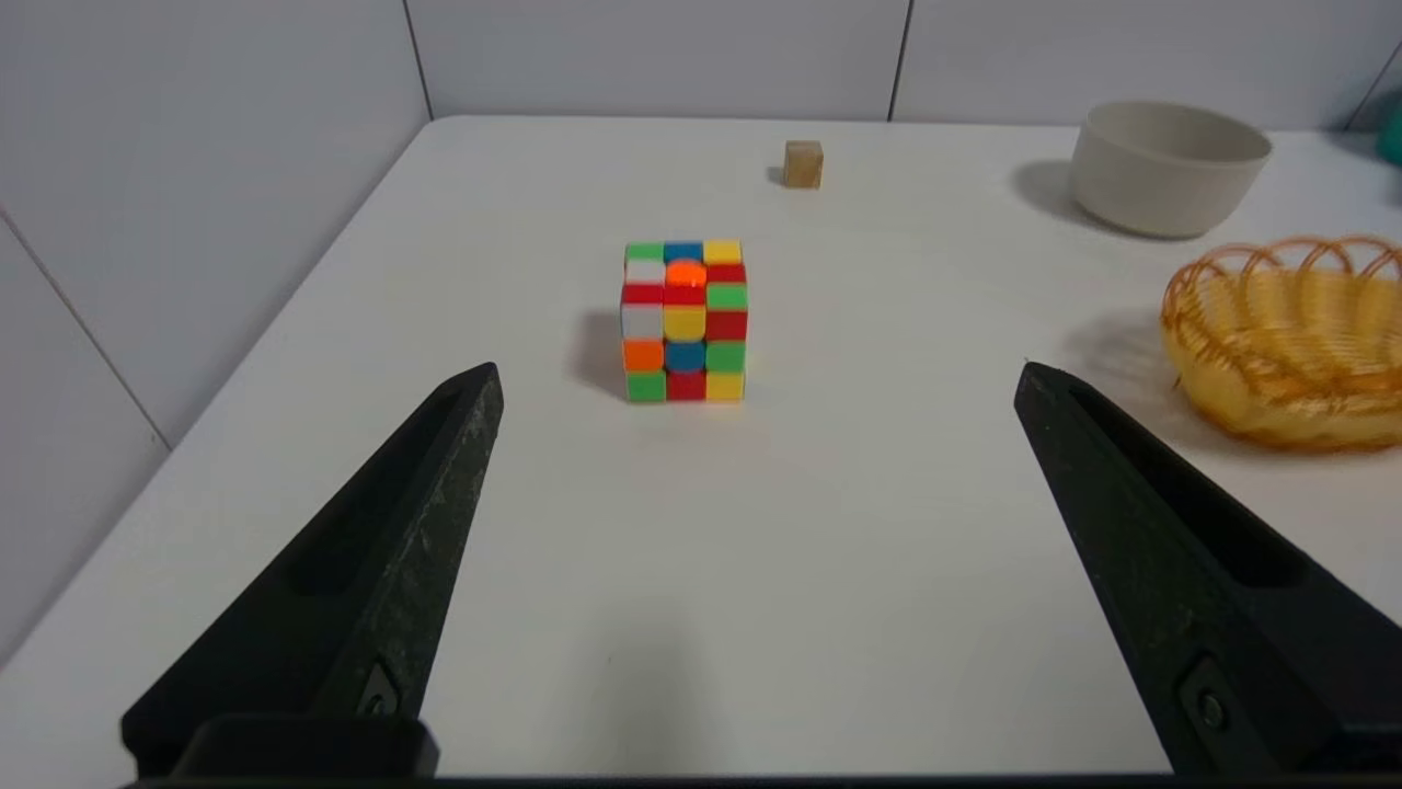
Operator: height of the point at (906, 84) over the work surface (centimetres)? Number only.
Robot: 2.9
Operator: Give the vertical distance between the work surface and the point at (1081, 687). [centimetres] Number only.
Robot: 0.0
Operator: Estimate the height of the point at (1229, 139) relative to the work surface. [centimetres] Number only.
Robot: 4.9
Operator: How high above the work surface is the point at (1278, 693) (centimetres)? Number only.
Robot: 16.3
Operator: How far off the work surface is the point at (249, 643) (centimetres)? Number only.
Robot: 16.5
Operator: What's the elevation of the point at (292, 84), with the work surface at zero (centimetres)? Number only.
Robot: 9.0
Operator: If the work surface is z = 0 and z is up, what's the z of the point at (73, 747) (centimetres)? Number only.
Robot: 0.0
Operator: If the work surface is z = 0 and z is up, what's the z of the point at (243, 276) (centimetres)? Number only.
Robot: 2.6
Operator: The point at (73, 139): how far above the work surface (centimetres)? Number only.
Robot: 12.2
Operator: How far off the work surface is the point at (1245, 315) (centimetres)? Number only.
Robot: 2.4
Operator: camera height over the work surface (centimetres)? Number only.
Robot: 22.8
